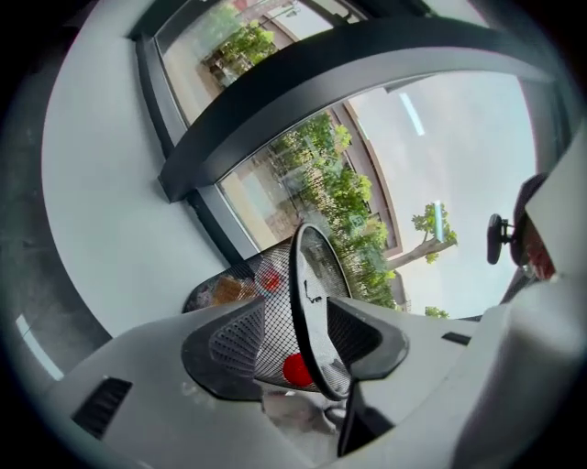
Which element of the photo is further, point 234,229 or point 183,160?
point 234,229

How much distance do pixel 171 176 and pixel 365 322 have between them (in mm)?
346

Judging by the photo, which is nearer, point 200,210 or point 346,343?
point 346,343

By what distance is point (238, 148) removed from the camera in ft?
0.752

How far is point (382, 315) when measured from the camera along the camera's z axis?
66 mm

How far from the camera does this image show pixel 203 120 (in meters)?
0.156

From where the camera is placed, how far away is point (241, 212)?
0.349 m

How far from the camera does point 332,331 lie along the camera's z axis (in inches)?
3.84

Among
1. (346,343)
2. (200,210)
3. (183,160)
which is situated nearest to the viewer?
(346,343)

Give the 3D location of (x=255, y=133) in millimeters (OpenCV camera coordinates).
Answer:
(-72, -177, 211)

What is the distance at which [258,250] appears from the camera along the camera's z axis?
14.55 inches

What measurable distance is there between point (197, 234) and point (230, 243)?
2.93 inches

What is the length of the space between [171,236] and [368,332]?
0.312m

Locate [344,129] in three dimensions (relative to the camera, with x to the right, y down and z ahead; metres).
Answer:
(0.114, -0.243, 0.273)

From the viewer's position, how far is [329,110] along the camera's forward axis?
249 millimetres

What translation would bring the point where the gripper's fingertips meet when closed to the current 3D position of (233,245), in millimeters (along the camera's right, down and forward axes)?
(-146, -25, 180)

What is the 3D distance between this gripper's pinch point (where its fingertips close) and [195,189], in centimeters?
29.6

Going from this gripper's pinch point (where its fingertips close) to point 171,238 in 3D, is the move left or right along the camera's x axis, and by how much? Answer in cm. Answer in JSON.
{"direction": "left", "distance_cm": 23.9}

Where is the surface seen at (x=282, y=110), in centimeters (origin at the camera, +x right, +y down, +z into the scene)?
(-2.1, -19.9, 18.2)

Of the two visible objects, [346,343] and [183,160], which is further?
[183,160]

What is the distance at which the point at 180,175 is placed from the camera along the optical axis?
0.198 metres

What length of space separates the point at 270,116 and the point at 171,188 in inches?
8.95

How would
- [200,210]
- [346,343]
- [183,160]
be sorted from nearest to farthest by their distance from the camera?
[346,343] < [183,160] < [200,210]

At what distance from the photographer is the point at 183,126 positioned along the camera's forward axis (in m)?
0.226

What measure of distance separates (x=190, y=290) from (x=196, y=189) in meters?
0.203

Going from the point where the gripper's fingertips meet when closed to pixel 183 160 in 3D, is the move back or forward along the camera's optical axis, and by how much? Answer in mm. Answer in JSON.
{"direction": "forward", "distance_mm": 77}

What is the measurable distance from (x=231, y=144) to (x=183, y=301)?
28.2 cm
